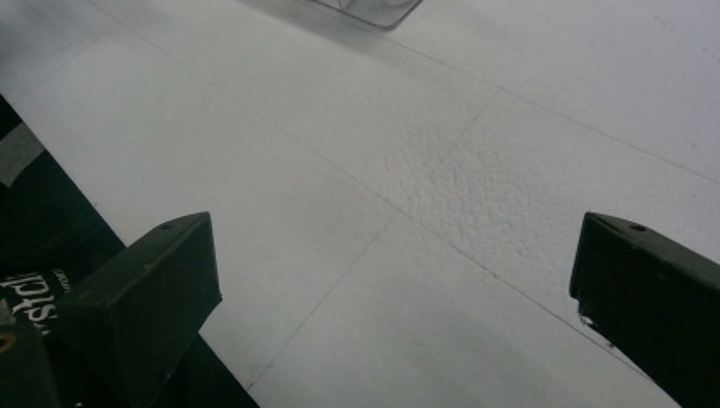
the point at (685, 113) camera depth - 0.18 meters
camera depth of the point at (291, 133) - 0.22 meters
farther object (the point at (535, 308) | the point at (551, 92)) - the point at (551, 92)
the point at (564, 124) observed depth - 0.19 meters
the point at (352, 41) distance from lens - 0.25 meters
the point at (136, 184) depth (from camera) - 0.23 meters
